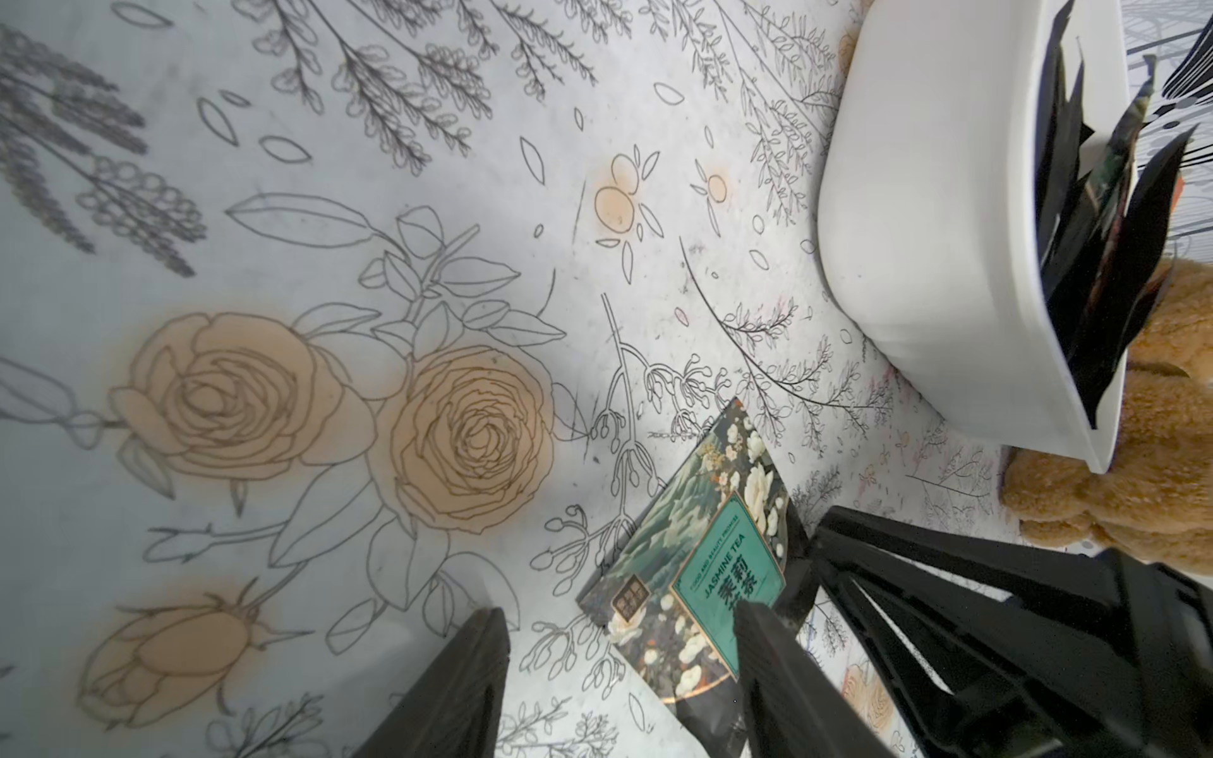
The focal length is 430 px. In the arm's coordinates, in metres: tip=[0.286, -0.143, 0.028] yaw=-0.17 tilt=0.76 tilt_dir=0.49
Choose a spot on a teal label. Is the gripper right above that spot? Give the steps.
Teal label: pixel (730, 570)
Going straight down, the gripper lands at: (567, 586)
Gap right in the image ~ 0.064 m
Gap up in the image ~ -0.012 m (measured parallel to the ground, though from here the point appears above the landing spot)
Image right, in the arm's axes = (cos(yaw), sin(yaw)) = (cos(-0.17), sin(-0.17)) = (0.986, -0.169)
Image up, in the arm's axes = (-sin(yaw), cos(yaw)) = (0.169, 0.986)
Move = gap right * image right + gap up * image up = 0.064 * (0.986, -0.169) + (-0.012) * (0.169, 0.986) = (0.061, -0.023) m
New position = tip + move = (0.286, -0.143) + (0.061, -0.023) = (0.347, -0.166) m
Length of the move = sqrt(0.061**2 + (-0.023)**2) = 0.065 m
Lined up (within 0.02 m)? 0.065 >= 0.02, so no
